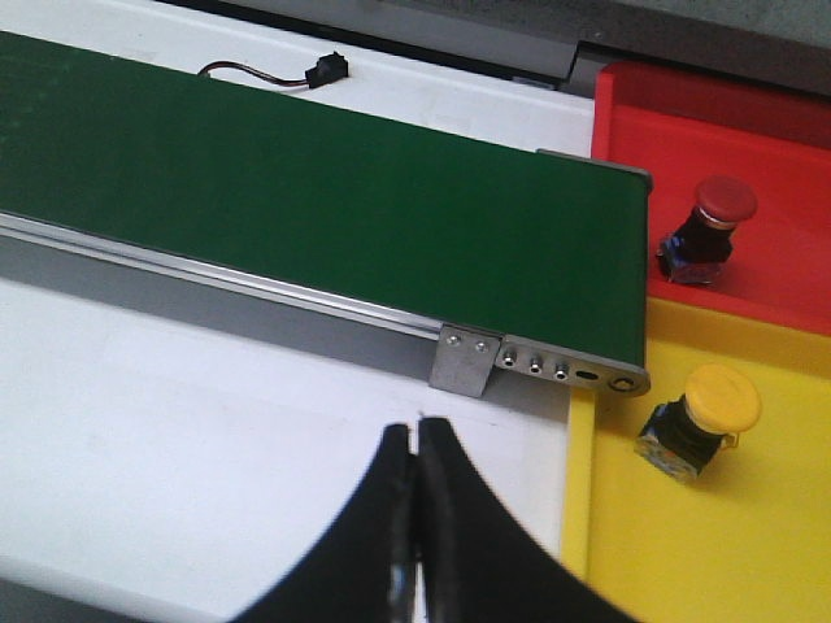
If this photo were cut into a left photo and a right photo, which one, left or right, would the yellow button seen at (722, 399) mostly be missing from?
left
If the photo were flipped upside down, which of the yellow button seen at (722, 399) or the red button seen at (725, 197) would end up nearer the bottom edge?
the red button
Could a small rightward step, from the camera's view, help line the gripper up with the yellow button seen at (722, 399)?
yes
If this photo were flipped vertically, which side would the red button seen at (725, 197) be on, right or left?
right
